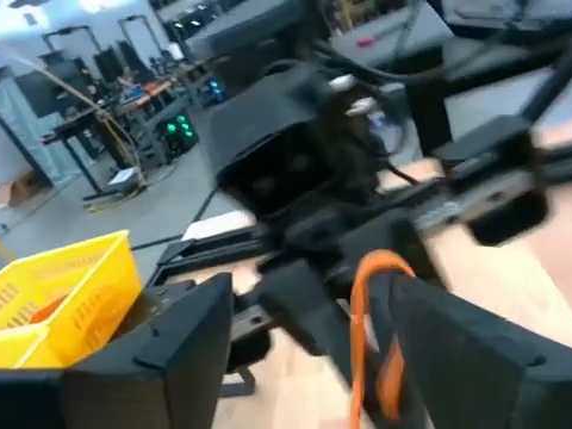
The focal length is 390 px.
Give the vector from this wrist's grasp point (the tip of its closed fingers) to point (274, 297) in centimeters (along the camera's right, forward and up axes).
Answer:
(-1.2, 4.7, -1.3)

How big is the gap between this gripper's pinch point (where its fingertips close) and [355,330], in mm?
38

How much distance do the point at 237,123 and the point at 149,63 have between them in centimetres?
569.8

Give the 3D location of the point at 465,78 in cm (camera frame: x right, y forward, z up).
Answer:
(38.0, 82.4, 28.9)

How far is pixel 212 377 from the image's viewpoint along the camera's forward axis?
0.083 metres

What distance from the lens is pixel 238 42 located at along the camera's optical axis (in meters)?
0.191

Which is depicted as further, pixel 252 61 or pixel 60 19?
pixel 60 19

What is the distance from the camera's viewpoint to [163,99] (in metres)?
5.056

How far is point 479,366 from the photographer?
6.7cm

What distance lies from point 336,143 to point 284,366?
31.9cm

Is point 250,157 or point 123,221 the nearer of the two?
point 250,157

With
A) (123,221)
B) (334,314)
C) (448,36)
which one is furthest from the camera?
(123,221)

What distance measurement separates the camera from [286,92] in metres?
0.155

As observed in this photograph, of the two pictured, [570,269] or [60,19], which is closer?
[570,269]

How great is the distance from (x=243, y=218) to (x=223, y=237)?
0.075 meters

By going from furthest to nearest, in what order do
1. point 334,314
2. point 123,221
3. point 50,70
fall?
point 50,70 → point 123,221 → point 334,314

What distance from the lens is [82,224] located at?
12.979ft

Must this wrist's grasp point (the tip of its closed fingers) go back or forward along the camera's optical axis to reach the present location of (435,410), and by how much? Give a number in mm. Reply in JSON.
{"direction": "back", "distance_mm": 27}

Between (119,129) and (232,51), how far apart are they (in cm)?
481.2

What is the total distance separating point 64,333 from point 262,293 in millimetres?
173

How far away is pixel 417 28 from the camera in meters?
0.886

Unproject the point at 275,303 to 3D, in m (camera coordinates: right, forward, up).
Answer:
(-0.004, 0.157, -0.036)

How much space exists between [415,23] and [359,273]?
96.5cm

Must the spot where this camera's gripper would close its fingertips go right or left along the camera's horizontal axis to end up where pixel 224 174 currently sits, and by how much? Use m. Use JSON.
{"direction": "left", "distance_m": 0.032}

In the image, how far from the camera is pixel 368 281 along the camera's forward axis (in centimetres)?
14.3

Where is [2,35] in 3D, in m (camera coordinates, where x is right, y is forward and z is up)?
(-3.618, 4.825, 2.293)

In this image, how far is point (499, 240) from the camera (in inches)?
7.01
